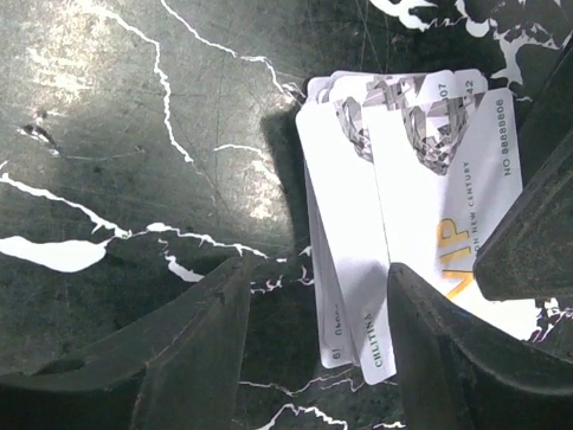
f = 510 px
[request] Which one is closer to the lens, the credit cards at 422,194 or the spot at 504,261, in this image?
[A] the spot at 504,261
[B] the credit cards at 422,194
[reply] A
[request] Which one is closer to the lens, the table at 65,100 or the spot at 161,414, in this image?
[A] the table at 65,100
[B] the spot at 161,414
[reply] B
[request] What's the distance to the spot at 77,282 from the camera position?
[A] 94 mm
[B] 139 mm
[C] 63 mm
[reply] B
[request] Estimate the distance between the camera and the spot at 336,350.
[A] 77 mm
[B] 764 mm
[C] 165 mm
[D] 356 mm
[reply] C
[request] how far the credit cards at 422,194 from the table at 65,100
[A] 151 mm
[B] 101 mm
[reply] B
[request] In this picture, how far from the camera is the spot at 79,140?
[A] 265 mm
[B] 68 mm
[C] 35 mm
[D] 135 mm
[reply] D
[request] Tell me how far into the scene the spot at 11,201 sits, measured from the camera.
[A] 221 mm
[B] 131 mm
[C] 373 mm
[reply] B
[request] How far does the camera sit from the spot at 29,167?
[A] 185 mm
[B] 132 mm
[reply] B
